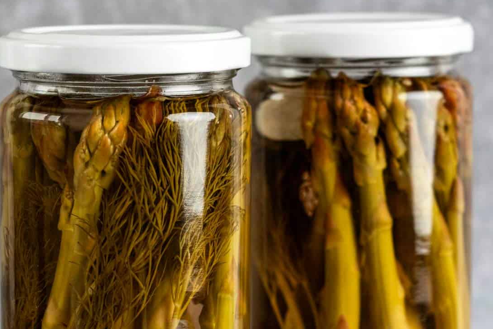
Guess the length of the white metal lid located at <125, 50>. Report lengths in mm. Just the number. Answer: 76
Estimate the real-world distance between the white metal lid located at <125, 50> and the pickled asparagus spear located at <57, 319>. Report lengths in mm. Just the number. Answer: 86
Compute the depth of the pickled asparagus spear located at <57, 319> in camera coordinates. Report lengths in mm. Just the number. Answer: 616
